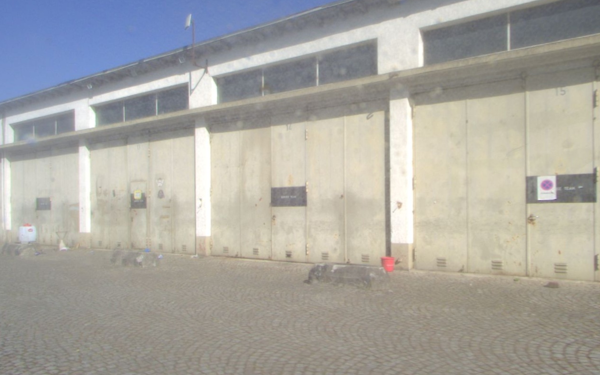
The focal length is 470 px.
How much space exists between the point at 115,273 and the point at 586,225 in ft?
30.4

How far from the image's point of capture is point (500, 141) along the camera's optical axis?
8.65m

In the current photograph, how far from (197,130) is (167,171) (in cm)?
183

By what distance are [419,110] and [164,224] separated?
8542 millimetres

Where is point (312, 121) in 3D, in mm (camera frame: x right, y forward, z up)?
(321, 11211, 1504)

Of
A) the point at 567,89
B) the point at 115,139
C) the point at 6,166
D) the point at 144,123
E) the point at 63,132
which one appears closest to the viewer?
the point at 567,89

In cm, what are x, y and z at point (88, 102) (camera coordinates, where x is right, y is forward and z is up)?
(-734, 1670, 284)

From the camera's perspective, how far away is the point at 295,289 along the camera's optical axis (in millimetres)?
7803

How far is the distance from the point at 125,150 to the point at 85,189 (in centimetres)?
248

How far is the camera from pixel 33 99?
60.8 ft

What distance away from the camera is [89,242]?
54.5 feet

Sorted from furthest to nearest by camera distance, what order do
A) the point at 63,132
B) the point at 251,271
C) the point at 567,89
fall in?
the point at 63,132 → the point at 251,271 → the point at 567,89

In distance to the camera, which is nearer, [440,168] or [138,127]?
[440,168]

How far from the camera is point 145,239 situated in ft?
48.9

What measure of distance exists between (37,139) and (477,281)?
54.9ft

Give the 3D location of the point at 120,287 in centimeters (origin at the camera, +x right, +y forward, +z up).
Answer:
(-326, 855, -175)

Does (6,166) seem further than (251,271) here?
Yes

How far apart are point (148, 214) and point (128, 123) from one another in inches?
109

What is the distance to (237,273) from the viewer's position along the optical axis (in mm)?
10078

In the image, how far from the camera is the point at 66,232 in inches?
642

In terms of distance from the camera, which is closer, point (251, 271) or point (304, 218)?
point (251, 271)

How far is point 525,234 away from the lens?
835cm

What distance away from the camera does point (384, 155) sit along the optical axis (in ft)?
33.0
